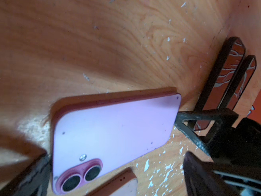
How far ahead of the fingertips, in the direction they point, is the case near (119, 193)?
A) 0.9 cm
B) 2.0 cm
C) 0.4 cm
B

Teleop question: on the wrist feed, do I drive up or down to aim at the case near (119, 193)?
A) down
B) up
A

